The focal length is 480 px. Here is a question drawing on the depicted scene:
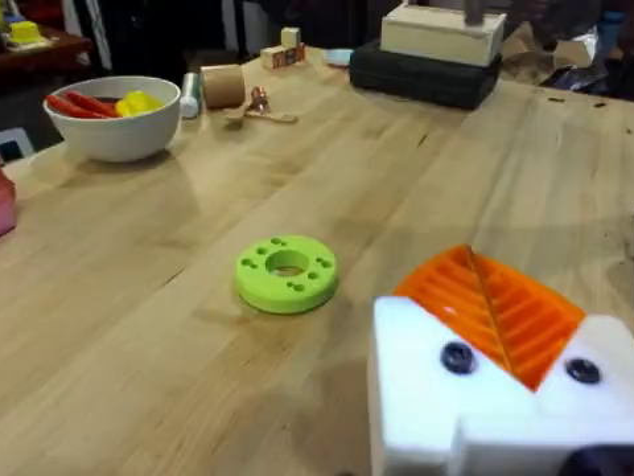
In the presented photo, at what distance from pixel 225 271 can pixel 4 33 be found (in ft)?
5.113

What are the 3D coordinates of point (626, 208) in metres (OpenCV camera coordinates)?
(0.355, -0.034, 0.527)

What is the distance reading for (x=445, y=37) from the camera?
0.772m

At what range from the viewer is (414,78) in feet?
2.554

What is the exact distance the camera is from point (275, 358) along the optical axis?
0.360 m

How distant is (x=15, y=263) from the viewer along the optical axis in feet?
1.494

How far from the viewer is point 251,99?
764mm

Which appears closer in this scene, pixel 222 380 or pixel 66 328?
pixel 222 380

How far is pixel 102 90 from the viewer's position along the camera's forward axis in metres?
0.653

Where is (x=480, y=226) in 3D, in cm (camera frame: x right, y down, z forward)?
(17.3, -1.2, 49.9)

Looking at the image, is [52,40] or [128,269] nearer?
[128,269]

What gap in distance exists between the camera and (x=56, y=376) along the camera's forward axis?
35.2cm

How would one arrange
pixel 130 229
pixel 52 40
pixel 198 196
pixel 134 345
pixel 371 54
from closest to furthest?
pixel 134 345 → pixel 130 229 → pixel 198 196 → pixel 371 54 → pixel 52 40

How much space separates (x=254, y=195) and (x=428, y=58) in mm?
436

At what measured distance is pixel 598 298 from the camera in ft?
1.339

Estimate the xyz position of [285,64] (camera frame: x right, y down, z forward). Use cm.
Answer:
(-5.9, -34.1, 95.5)

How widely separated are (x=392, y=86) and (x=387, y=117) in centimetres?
9.4

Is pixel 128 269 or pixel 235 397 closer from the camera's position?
pixel 235 397

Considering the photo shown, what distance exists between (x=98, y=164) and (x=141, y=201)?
0.115 metres

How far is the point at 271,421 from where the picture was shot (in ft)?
1.044

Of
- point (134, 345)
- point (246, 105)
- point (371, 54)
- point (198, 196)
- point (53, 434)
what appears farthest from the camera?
point (371, 54)

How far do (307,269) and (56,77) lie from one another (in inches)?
83.97

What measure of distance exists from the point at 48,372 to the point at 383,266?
10.92 inches
